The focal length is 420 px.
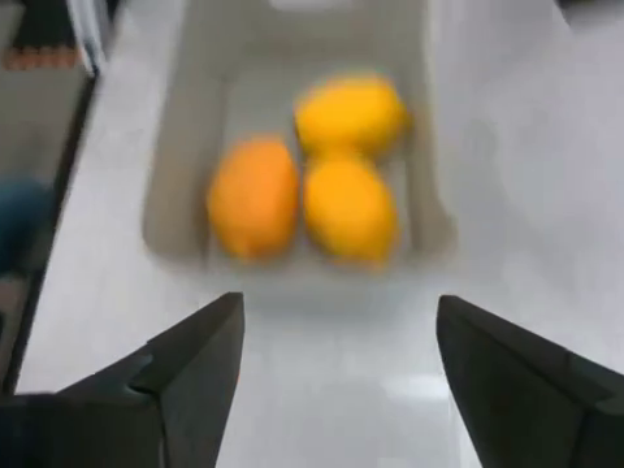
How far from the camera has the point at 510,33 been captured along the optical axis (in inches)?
12.43

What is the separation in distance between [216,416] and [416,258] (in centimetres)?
18.6

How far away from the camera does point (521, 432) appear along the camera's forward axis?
0.236 feet

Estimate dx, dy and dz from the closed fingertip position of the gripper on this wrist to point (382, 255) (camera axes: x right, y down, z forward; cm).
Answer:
(3.2, -0.7, 13.3)

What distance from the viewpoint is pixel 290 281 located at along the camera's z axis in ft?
0.831

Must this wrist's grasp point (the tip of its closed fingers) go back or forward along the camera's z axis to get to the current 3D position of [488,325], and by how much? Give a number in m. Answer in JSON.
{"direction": "back", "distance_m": 0.023}

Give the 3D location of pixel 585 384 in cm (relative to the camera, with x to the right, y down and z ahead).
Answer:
(4.1, 2.3, 6.3)

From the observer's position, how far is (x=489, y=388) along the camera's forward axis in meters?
0.081

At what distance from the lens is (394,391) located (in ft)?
0.742

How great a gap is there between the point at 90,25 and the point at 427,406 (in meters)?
0.353

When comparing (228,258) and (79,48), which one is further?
(79,48)

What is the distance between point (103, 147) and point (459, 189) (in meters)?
0.251

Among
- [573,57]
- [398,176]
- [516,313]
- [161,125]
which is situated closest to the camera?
[161,125]

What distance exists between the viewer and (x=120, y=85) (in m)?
0.325

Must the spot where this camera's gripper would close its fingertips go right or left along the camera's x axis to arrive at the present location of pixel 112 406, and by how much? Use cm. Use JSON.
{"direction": "left", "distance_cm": 3.0}

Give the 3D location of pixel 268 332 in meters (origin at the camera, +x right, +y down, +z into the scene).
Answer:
(-0.025, 0.057, 0.243)

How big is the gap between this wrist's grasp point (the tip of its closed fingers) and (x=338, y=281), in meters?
0.141

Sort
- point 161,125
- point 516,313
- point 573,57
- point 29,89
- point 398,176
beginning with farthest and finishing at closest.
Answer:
point 29,89
point 573,57
point 398,176
point 516,313
point 161,125

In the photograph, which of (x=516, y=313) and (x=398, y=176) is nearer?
(x=516, y=313)

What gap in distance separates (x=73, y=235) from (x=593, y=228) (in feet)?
1.079

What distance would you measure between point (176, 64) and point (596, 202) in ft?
0.843

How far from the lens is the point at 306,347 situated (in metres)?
0.238

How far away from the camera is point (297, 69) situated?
1.019ft

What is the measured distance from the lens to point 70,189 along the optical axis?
0.291 meters

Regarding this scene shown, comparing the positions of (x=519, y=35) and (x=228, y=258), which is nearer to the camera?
(x=228, y=258)

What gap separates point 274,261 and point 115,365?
18.7 centimetres

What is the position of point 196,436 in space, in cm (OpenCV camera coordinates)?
(-2.0, 3.5, 7.1)
